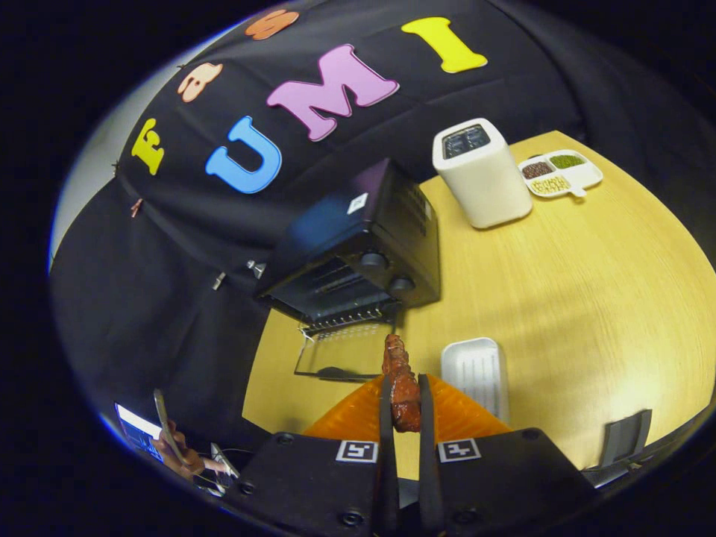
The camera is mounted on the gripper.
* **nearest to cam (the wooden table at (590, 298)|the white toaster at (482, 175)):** wooden table
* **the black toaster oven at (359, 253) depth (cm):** 29.9
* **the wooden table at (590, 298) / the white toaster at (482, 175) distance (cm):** 23.8
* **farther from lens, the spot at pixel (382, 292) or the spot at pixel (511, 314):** spot at pixel (382, 292)
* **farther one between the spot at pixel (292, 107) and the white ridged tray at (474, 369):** spot at pixel (292, 107)
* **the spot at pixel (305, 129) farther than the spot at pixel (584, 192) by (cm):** 40.7
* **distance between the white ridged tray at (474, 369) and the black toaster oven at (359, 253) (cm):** 20.9
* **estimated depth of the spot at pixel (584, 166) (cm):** 25.7
